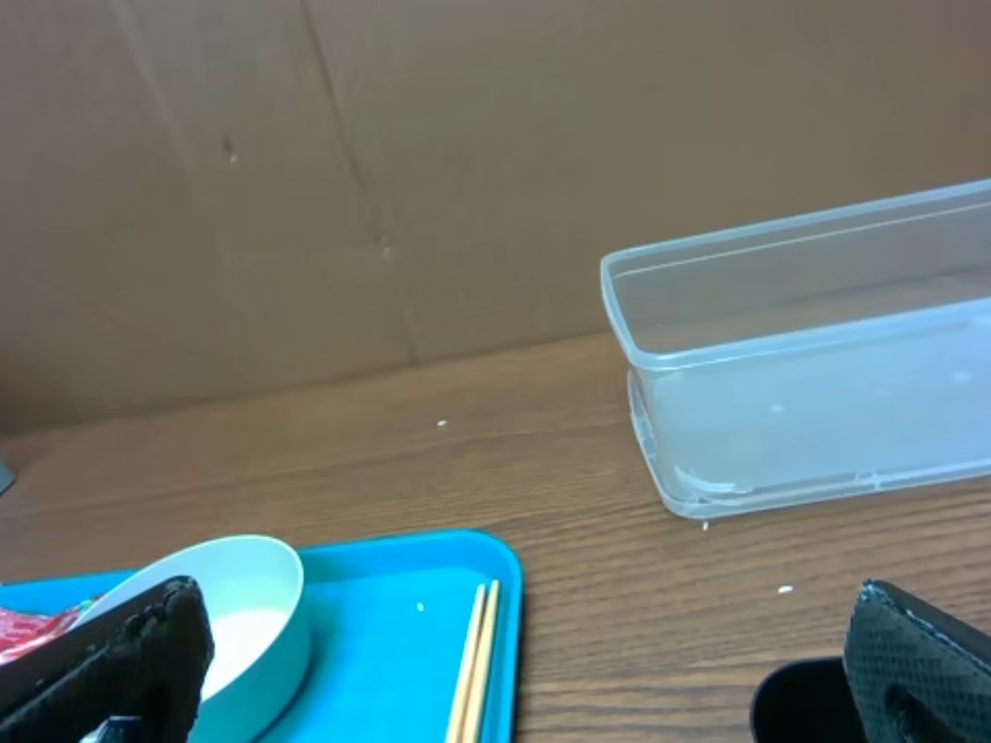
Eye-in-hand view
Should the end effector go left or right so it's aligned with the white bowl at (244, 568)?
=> left
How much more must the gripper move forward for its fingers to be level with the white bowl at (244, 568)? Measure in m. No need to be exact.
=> approx. 0.21 metres
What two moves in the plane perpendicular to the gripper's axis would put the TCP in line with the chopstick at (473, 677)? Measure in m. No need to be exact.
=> left 0.02 metres, down 0.18 metres
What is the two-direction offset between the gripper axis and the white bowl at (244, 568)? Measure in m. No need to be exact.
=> left 0.15 metres, down 0.18 metres
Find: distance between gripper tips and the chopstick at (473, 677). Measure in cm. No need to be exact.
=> approx. 23 centimetres
